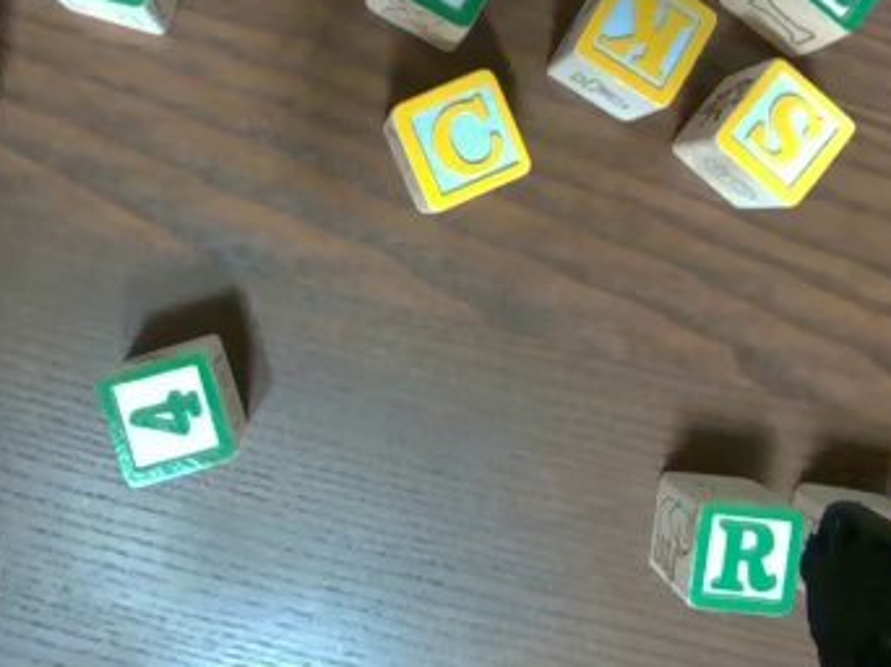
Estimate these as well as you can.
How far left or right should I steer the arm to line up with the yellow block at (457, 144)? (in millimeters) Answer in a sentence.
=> Taken left-right from the claw, the yellow block at (457, 144) is located 18 millimeters to the right.
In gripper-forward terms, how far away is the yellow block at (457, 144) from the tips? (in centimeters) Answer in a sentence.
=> The approach-axis offset between the TCP and the yellow block at (457, 144) is 14.1 centimeters.
